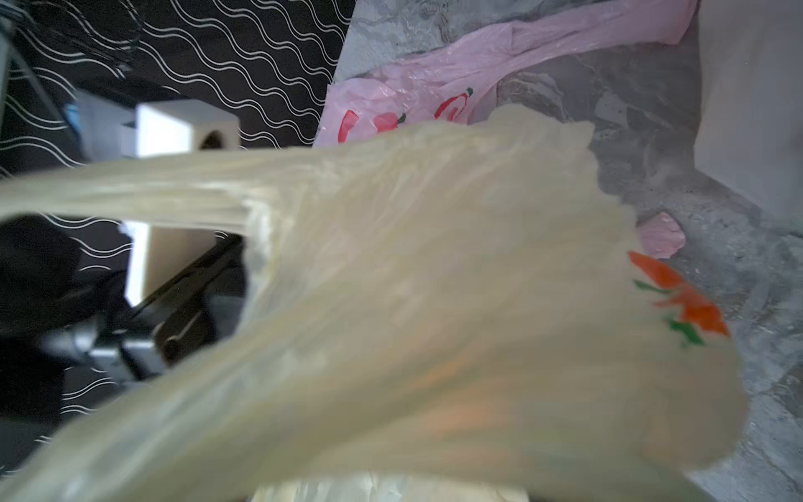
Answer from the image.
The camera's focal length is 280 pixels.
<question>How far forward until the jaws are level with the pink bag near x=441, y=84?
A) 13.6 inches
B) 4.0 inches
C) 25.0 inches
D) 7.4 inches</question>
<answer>A</answer>
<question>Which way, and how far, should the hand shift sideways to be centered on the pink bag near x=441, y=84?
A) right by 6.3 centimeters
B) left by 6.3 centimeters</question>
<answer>A</answer>
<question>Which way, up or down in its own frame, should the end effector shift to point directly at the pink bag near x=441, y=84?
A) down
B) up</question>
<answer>B</answer>
